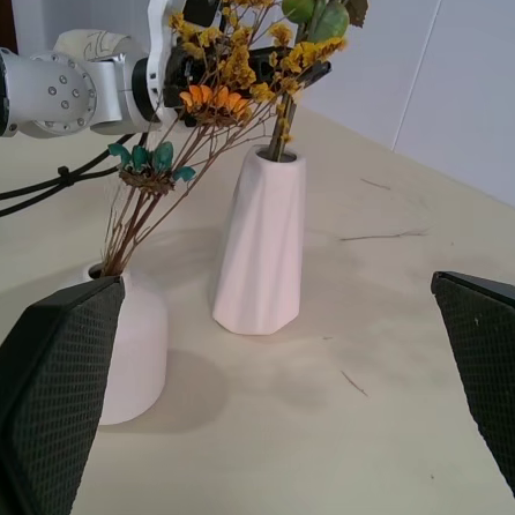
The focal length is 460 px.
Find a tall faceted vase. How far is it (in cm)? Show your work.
Position in the image: (261, 244)
Edge pixels: (254, 333), (264, 145)
Size in the image = √((264 - 254)² + (333 - 145)²) = 188 px
True size ≈ 14.8 cm
Distance = focal length · true size / size in the image = 460 · 14.8 / 188 = 36.2 cm
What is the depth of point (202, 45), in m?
0.226
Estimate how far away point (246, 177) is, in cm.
32.6
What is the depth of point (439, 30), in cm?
74.7
